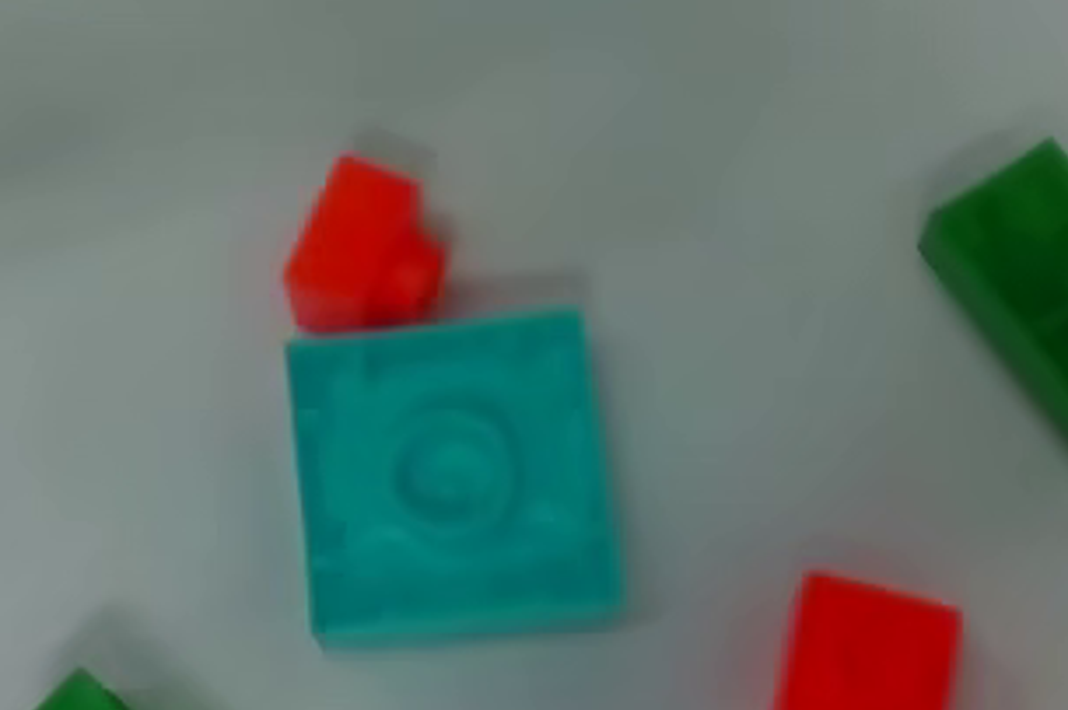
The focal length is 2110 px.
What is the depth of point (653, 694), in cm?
21.6
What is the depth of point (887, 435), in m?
0.223
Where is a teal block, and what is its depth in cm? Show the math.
Position in the image: (456, 470)
Edges: (443, 322), (471, 639)
Apparent span = √((471 − 443)² + (639 − 322)²) = 318 px
Real span ≈ 3.3 cm
Depth = focal length × real span / apparent span = 2110 × 3.3 / 318 = 21.9 cm
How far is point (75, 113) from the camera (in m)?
0.245
